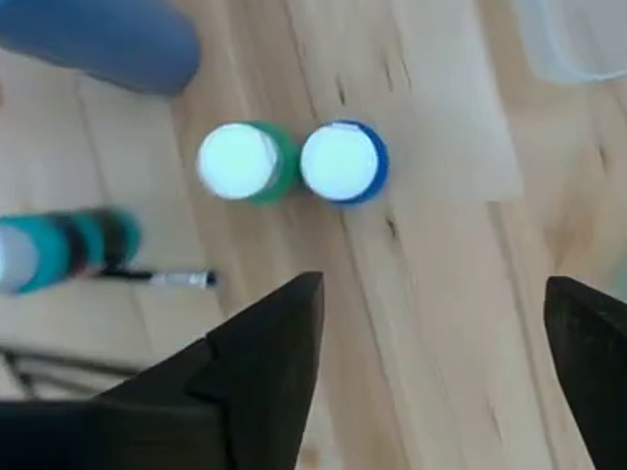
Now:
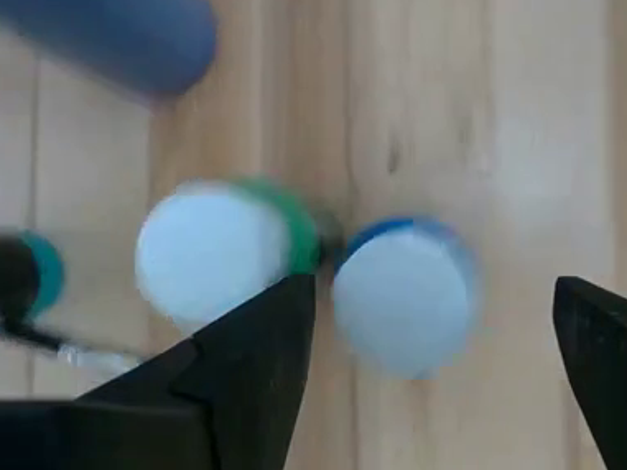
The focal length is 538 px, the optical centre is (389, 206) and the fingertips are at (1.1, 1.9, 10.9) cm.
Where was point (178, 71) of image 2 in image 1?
[179, 67]
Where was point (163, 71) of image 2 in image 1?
[169, 67]
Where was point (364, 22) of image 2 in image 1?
[296, 0]
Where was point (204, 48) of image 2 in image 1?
[193, 48]
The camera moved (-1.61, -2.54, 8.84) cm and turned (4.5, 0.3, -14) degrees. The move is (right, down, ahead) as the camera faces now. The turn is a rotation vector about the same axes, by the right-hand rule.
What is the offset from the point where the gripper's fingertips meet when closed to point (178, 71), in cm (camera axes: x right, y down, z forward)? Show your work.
Same point in image 1: (179, 67)
Lens distortion: small
Corrected for the turn = (179, 67) rotated by (-4.5, -0.3, 14) degrees = (214, 65)
Disparity in x = 214 - 178 = 36 px
Pixels from centre = 214 - 389 = -175 px
Depth = (focal length * move right - pixels from centre * move ahead) / disparity = (538 * (-1.61) - (-175) * 8.84) / 36 = (-866.18 - (-1547)) / 36 = 680.82 / 36 = 18.9 cm
Right of the camera = (x - centre x) * depth / focal length = (178 - 389) * 18.9 / 538 = -7.4 cm
Down from the camera = (y - centre y) * depth / focal length = (71 - 206) * 18.9 / 538 = -4.7 cm
From the fingertips = (right, down, depth) - fingertips = (-7.4, -4.7, 18.9) - (1.1, 1.9, 10.9) = (-8.5, -6.6, 8.0) cm
Between the fingers? no
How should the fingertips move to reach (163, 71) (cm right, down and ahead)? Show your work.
Same point in image 1: (169, 67)
Lens distortion: small
Corrected for the turn = (169, 67) rotated by (-4.5, -0.3, 14) degrees = (205, 63)
Disparity in x = 205 - 163 = 42 px
Pixels from centre = 205 - 389 = -184 px
Depth = (focal length * move right - pixels from centre * move ahead) / disparity = (538 * (-1.61) - (-184) * 8.84) / 42 = (-866.18 - (-1626.56)) / 42 = 760.38 / 42 = 18.1 cm
Right of the camera = (x - centre x) * depth / focal length = (163 - 389) * 18.1 / 538 = -7.6 cm
Down from the camera = (y - centre y) * depth / focal length = (71 - 206) * 18.1 / 538 = -4.5 cm
From the fingertips = (right, down, depth) - fingertips = (-7.6, -4.5, 18.1) - (1.1, 1.9, 10.9) = (-8.7, -6.4, 7.2) cm
Between the fingers? no
